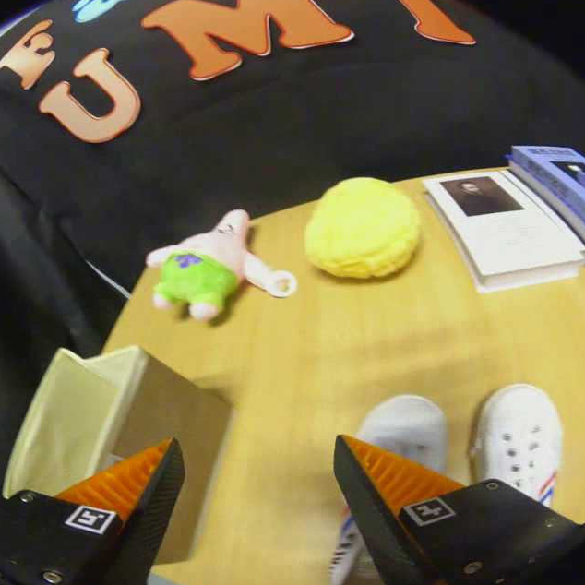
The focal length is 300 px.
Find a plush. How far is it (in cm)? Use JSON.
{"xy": [206, 266], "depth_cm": 44.6}
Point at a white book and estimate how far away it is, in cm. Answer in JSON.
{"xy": [502, 228], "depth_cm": 28.5}
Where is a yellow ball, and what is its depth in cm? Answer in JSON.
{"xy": [364, 228], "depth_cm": 32.1}
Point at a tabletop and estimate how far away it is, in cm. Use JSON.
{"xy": [321, 362], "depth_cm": 35.5}
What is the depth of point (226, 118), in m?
0.528
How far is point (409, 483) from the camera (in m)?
0.086
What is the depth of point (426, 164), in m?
0.502
